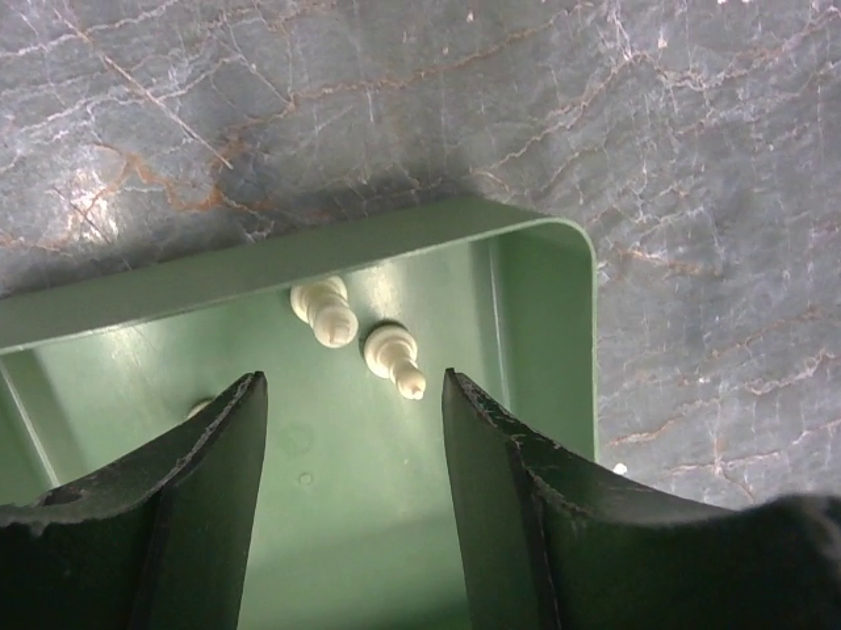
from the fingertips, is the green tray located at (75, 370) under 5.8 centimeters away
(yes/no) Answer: no
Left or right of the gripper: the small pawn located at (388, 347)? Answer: right
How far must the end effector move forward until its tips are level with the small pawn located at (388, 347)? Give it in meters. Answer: approximately 0.039 meters
